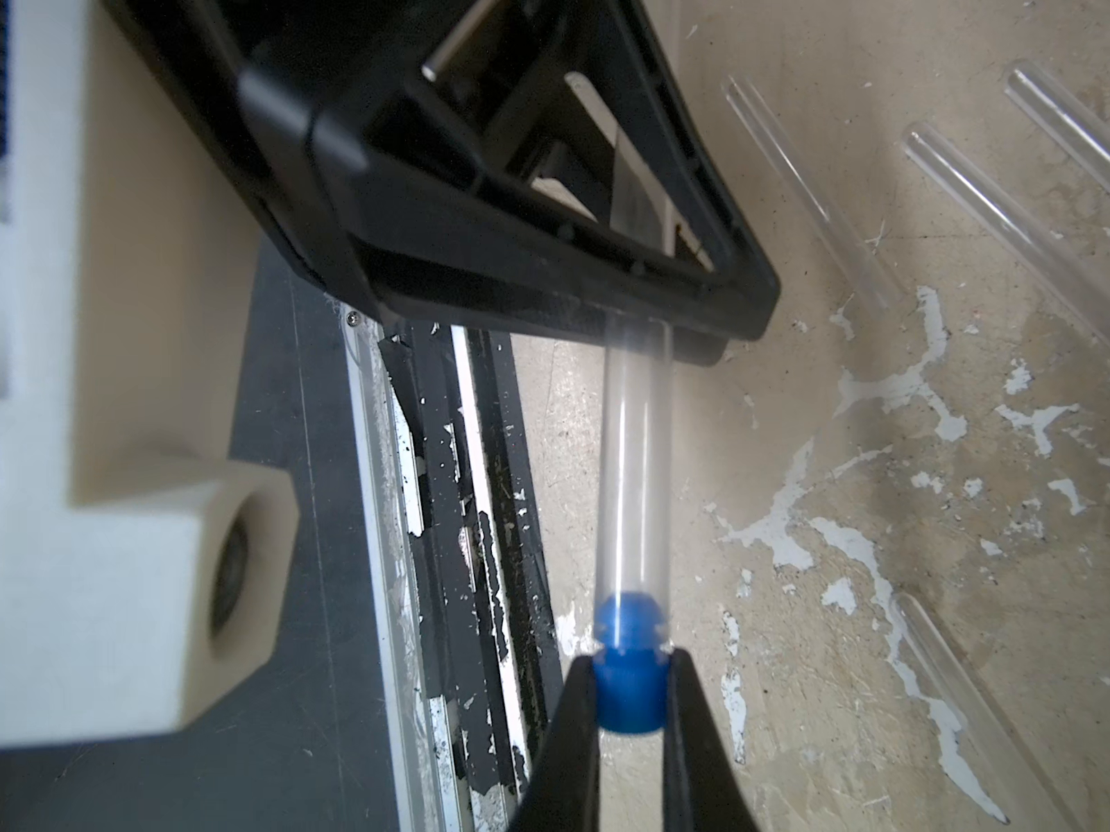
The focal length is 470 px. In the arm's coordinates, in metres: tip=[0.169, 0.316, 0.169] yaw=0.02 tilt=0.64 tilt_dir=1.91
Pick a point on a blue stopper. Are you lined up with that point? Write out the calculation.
Blue stopper: at (630, 676)
Where the gripper would land, going straight down: (626, 680)
Gap right in the image ≈ 0.003 m
Gap up in the image ≈ 0.005 m
Image right, in the arm's axes = (cos(yaw), sin(yaw)) = (cos(0.02), sin(0.02)) = (1.000, 0.020)
Image up, in the arm's axes = (-sin(yaw), cos(yaw)) = (-0.020, 1.000)
Move = gap right × image right + gap up × image up = 0.003 × (1.000, 0.020) + 0.005 × (-0.020, 1.000) = (0.003, 0.005) m
Target = tip + move = (0.169, 0.316) + (0.003, 0.005) = (0.172, 0.321) m
Length of the move = √(0.003² + 0.005²) = 0.006 m
Lined up (within 0.02 m)? 0.006 < 0.02, so yes
